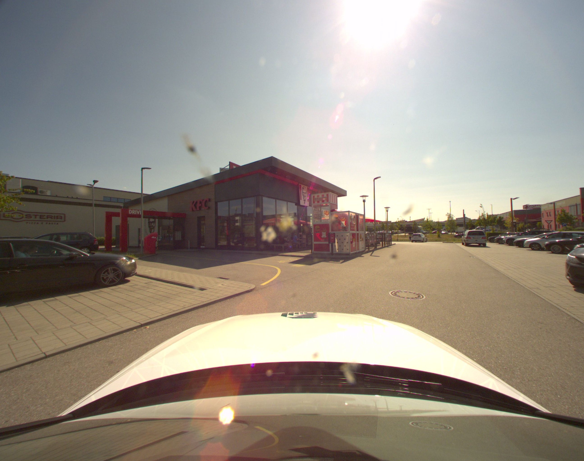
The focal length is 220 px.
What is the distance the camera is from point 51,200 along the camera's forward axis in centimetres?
3024

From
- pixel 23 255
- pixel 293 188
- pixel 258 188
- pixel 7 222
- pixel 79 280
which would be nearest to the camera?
pixel 23 255

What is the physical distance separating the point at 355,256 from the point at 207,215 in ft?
43.8

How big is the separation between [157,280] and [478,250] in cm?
2131

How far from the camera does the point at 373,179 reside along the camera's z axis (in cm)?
1844

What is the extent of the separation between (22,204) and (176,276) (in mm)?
11549

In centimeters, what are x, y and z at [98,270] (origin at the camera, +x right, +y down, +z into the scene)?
(-548, 112, 606)

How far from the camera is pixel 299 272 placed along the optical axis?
26.6 ft

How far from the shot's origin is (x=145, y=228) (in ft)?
84.5

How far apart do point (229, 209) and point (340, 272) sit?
12.7 m

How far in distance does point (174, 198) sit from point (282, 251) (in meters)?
14.1

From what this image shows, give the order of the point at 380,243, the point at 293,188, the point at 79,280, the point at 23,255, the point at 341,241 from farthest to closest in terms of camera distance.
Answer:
the point at 380,243 > the point at 293,188 > the point at 341,241 > the point at 79,280 > the point at 23,255

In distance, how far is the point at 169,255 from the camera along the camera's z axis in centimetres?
1455

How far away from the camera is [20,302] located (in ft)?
15.9

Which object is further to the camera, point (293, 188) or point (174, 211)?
point (174, 211)

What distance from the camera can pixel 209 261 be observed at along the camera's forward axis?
453 inches

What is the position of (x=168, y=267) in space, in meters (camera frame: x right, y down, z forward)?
(-5.69, 1.68, 9.72)

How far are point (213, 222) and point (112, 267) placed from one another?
41.6 feet

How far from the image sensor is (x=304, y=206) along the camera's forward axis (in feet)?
70.9

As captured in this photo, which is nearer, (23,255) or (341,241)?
(23,255)

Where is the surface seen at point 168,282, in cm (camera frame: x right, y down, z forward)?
(-397, 162, 679)

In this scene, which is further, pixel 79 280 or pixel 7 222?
pixel 7 222

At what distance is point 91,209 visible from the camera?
111 ft
